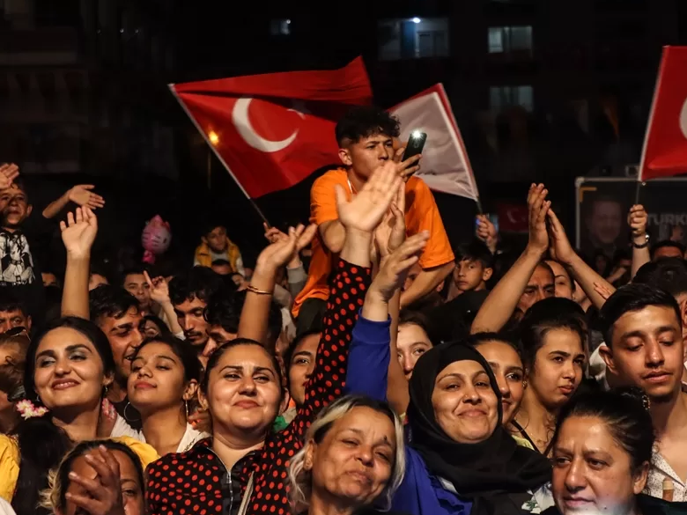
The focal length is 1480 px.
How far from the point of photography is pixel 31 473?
4744mm

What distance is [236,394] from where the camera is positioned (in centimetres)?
471

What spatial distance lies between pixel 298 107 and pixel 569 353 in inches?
157

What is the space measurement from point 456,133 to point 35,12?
79.1ft

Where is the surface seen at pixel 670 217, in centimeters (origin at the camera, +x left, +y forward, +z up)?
(-366, 1679, 45)

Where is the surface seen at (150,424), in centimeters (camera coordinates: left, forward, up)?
(72, 549, -62)

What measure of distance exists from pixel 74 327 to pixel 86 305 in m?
1.15

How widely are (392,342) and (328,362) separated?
1.71 feet

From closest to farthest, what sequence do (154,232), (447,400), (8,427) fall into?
1. (447,400)
2. (8,427)
3. (154,232)

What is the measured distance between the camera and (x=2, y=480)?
4.79 meters

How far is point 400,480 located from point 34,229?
5098 millimetres

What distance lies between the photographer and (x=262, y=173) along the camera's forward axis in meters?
8.93

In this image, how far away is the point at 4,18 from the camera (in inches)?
1273

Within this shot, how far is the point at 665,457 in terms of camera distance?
15.9ft

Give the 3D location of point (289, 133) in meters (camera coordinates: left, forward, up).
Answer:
(0.33, 8.95, 0.75)

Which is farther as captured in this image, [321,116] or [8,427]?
[321,116]

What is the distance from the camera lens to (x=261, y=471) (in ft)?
14.3

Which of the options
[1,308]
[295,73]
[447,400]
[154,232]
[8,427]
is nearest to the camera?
[447,400]

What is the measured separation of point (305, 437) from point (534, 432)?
1.42m

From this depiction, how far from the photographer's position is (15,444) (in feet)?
16.3

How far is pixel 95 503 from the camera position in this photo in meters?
3.34

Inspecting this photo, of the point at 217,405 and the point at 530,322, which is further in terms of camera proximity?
the point at 530,322

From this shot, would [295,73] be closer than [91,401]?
No
